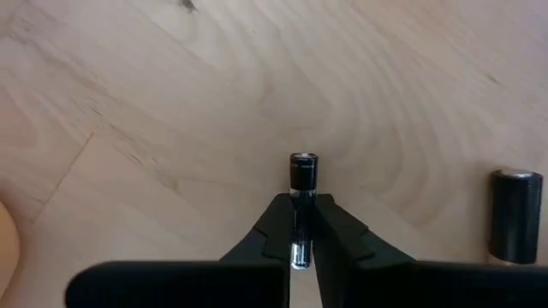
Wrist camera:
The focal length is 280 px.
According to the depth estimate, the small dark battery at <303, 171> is 9.2 cm from the camera.
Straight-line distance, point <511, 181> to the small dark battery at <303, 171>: 7.2 cm.
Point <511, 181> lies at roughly 9.4 cm from the camera.
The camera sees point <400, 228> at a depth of 10.0 cm.
